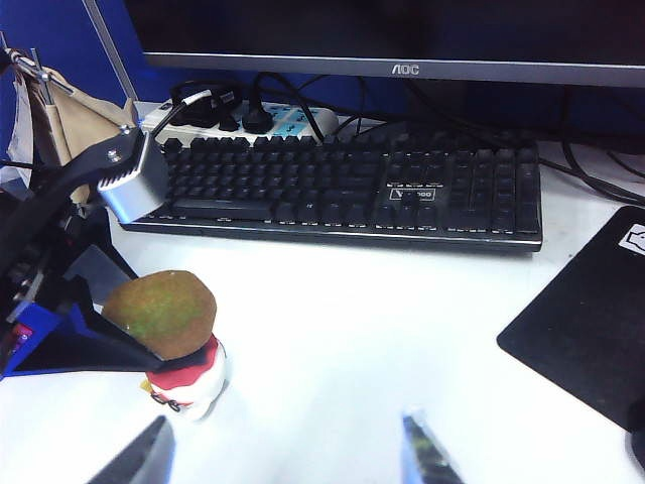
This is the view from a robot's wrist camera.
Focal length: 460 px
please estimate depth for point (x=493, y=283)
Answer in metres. 0.389 metres.
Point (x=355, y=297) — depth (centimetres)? 39.9 centimetres.
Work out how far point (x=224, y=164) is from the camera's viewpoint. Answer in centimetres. 52.0 centimetres.
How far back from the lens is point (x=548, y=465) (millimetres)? 280 millimetres.
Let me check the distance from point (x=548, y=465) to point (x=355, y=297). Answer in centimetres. 18.4 centimetres.
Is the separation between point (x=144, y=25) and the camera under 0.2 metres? No.
